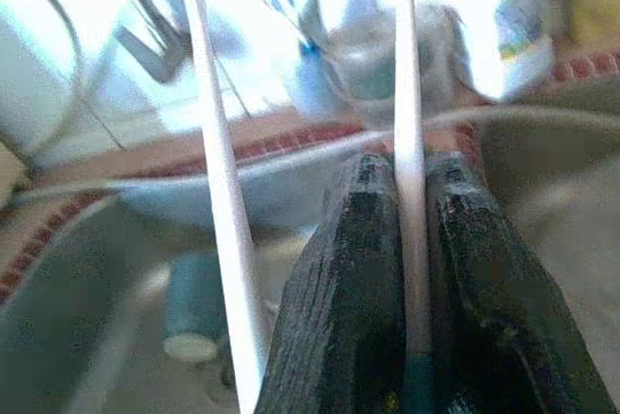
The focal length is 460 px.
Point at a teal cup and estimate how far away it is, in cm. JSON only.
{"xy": [191, 306], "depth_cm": 48.3}
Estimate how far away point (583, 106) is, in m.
0.44
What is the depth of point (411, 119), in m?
0.10
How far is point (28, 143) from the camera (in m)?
0.59
